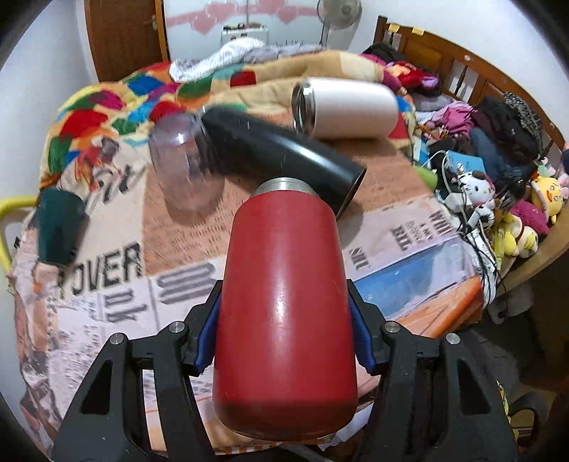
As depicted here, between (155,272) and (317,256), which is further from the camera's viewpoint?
(155,272)

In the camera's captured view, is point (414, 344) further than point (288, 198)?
No

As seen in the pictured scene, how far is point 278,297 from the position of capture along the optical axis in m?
0.077

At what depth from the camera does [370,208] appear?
0.763 ft

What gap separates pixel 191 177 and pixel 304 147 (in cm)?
11.1

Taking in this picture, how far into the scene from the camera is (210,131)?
217 millimetres

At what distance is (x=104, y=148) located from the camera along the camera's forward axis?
0.323 meters

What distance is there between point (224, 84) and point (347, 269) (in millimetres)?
670

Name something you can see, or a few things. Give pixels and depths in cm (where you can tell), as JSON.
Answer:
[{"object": "clear cup", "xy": [185, 166]}, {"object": "desk", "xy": [408, 248], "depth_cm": 20.8}, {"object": "red bottle", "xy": [284, 313], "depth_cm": 7.3}]

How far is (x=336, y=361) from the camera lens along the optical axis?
0.067 m

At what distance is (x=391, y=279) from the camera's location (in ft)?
0.625

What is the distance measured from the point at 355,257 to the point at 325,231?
113mm

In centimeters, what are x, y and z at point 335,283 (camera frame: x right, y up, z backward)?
(2.1, -2.3, -8.8)

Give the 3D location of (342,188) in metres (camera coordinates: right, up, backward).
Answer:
(0.047, 0.033, -0.173)

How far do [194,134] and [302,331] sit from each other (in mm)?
177

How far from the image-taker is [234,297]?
0.082 metres

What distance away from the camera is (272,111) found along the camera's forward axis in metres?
0.499
